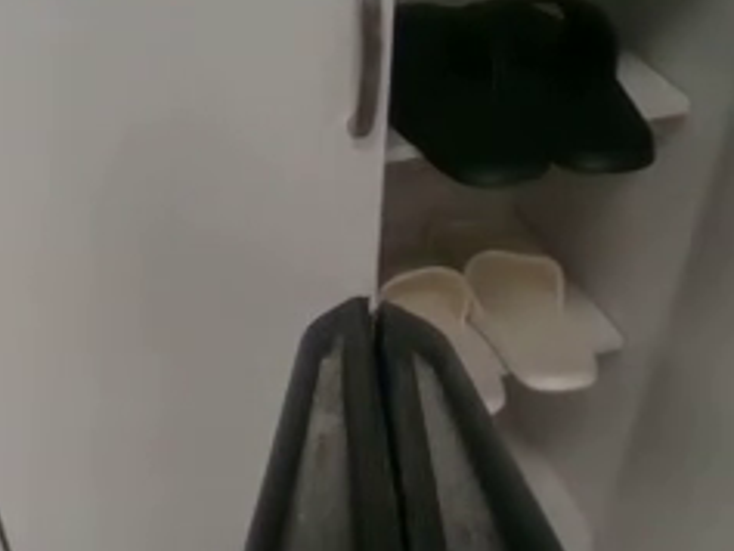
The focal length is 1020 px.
Q: Would pixel (162, 106) be more than 10 in from the camera in this shot?
A: yes
Q: Order pixel (562, 348) and pixel (20, 373) by distance to the camera: which is closest?
A: pixel (20, 373)
Q: Now find how far pixel (667, 54) is from pixel (562, 348). A rough figure will do.
A: 10 in
Q: I'm trying to figure out if pixel (103, 428) or pixel (732, 453) is closer to the camera. Which?
A: pixel (103, 428)
Q: Is the gap between the camera and pixel (707, 20) smaller than 15 in?
A: no
Q: I'd like the distance from the camera to pixel (667, 54). A rough figure will do.
A: 32 in
Q: Give an estimate of the distance between pixel (20, 373) and pixel (707, 20). A rough figure will do.
A: 21 in
